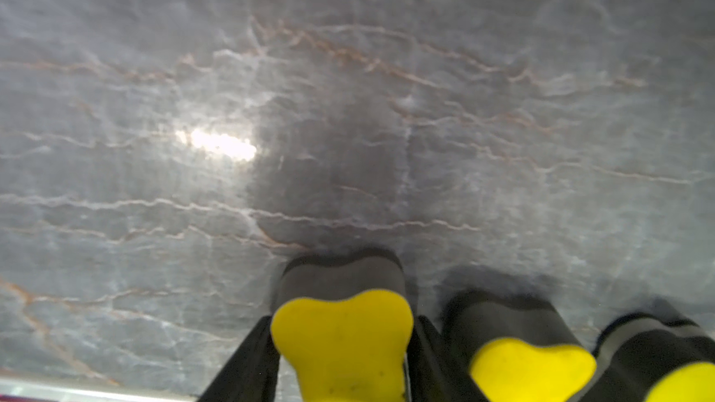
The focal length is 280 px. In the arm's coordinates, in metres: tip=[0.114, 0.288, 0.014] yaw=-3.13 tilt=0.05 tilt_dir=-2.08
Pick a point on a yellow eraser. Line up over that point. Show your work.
Yellow eraser: pixel (345, 368)
Spot straight below the gripper: (342, 335)
Gap right in the image ≈ 0.001 m
Gap up in the image ≈ 0.007 m, ignoring height (the point only appears below the landing spot because of the viewpoint)
Image right, in the arm's axes = (cos(yaw), sin(yaw)) = (cos(-3.13), sin(-3.13)) = (-1.000, -0.012)
Image up, in the arm's axes = (-sin(yaw), cos(yaw)) = (0.012, -1.000)
Move = gap right * image right + gap up * image up = 0.001 * (-1.000, -0.012) + 0.007 * (0.012, -1.000) = (-0.001, -0.007) m
Target = tip + move = (0.114, 0.288) + (-0.001, -0.007) = (0.113, 0.281) m
Distance to move = sqrt((-0.001)^2 + (-0.007)^2) = 0.007 m
Lined up before moving (within 0.02 m)? 0.007 < 0.02, so yes
